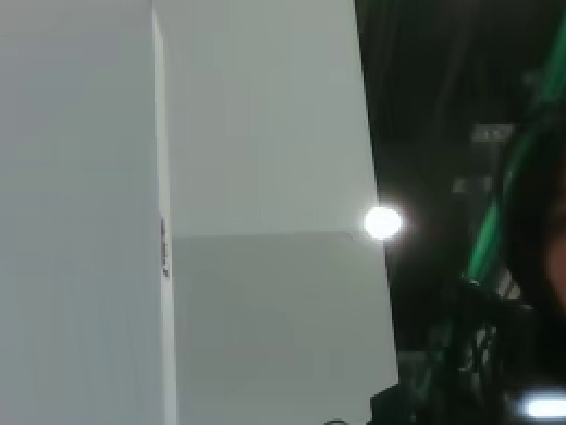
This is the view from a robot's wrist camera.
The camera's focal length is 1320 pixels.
Q1. How far is the surface at (x=216, y=110) to the surface at (x=329, y=49) in feet?
A1. 0.7 feet

Q2. Which one is farther, camera-wise: the surface at (x=99, y=171) or the surface at (x=521, y=216)?
A2. the surface at (x=521, y=216)

Q3. What is the depth value of the surface at (x=179, y=262) in feet?
A3. 6.3 feet

Q4. What is the true 3D distance from the surface at (x=179, y=262) to the surface at (x=99, y=171) in feet?
A4. 3.4 feet

Q5. At what distance from the camera does the surface at (x=260, y=262) appear in feet?
A5. 6.3 feet

Q6. What's the depth to the surface at (x=329, y=49) in feet?
A6. 7.0 feet

Q7. Depth ordering question: the surface at (x=216, y=110) in front of the surface at (x=395, y=92) relative to the camera? Yes or no?
A7. yes

Q8. I'd like to know the distance between the surface at (x=260, y=262) and the surface at (x=395, y=92). (Unit: feet)
A8. 8.6 feet

